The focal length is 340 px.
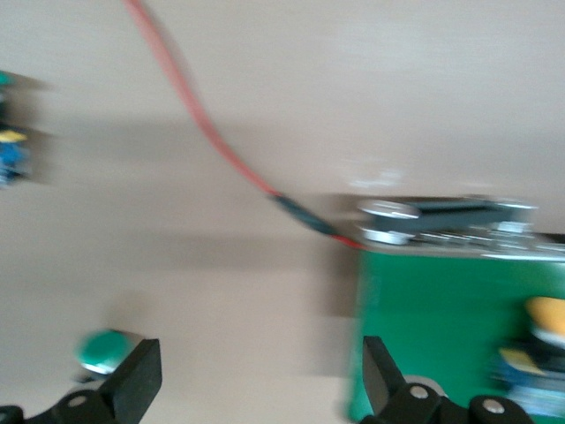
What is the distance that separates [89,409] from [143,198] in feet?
0.651

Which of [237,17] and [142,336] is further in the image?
[142,336]

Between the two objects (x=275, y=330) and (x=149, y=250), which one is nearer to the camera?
(x=149, y=250)

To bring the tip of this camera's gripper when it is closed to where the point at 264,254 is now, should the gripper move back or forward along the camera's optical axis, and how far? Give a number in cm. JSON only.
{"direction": "forward", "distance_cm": 12.9}

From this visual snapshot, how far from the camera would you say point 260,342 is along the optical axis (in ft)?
1.064

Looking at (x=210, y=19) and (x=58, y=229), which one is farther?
(x=58, y=229)

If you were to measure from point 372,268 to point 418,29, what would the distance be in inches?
6.65

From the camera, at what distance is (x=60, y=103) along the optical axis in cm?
25.0

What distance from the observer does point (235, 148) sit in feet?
0.864

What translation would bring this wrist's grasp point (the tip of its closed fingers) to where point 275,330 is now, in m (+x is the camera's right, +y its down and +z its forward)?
(0.002, 0.045, 0.156)

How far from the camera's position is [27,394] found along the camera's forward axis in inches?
13.46

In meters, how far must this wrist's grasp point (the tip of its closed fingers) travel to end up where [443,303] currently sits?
0.137

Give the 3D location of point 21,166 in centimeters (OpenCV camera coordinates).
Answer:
(-20.2, -3.8, 26.0)

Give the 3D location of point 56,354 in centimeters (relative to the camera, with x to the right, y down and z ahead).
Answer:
(-22.1, 13.4, 32.6)

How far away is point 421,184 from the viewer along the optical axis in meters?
0.275

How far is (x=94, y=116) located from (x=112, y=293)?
0.153m

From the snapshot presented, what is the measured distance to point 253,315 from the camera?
31.4 cm

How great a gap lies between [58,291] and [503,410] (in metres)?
0.336

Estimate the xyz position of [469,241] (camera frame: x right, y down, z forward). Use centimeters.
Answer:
(12.5, 1.8, 23.1)

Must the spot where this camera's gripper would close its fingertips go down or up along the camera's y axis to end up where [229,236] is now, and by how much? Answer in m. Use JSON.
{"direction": "up", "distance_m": 0.045}

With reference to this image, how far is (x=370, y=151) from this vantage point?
266mm

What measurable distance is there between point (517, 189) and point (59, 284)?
15.74 inches

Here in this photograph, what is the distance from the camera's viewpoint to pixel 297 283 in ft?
0.996

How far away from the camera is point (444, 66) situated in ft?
0.806

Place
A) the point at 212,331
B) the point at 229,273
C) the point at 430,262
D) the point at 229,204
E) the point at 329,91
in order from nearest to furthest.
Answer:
the point at 430,262 → the point at 329,91 → the point at 229,204 → the point at 229,273 → the point at 212,331

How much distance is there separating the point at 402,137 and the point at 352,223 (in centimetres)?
7.8

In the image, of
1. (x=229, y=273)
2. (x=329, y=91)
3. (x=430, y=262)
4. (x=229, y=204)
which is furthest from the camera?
(x=229, y=273)
